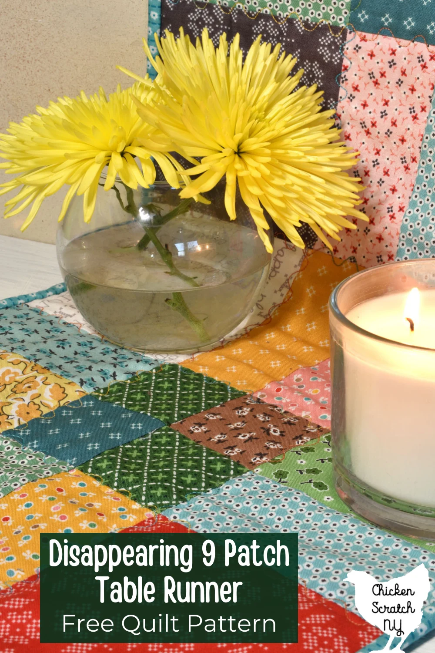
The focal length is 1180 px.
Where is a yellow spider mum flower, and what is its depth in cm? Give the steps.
Location: (253, 134)
Edge pixels: (145, 44), (355, 227)
Size in the image = sqrt((355 - 145)^2 + (227 - 44)^2) = 279 px
True size ≈ 14.1 cm
Distance from the camera = focal length * true size / size in the image = 1180 * 14.1 / 279 = 59.6 cm
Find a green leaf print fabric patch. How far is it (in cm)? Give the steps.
Location: (162, 468)
Edge pixels: (79, 468), (245, 469)
Size in the image = sqrt((245 - 79)^2 + (469 - 468)^2) = 166 px
True size ≈ 7.9 cm
Distance from the camera = focal length * true size / size in the image = 1180 * 7.9 / 166 = 56.2 cm
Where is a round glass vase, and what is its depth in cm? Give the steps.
Location: (162, 267)
Edge pixels: (57, 248), (264, 281)
Size in the image = sqrt((264 - 57)^2 + (281 - 248)^2) = 210 px
True size ≈ 11.6 cm
Distance from the camera = focal length * true size / size in the image = 1180 * 11.6 / 210 = 65.2 cm
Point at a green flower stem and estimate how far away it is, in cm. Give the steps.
Location: (169, 263)
Edge pixels: (126, 186), (203, 341)
Size in the image = sqrt((203 - 126)^2 + (341 - 186)^2) = 173 px
True size ≈ 9.5 cm
Distance from the camera = focal length * true size / size in the image = 1180 * 9.5 / 173 = 64.8 cm
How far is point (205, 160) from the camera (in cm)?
58.7
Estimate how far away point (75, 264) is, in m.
0.663
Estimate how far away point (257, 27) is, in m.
0.708
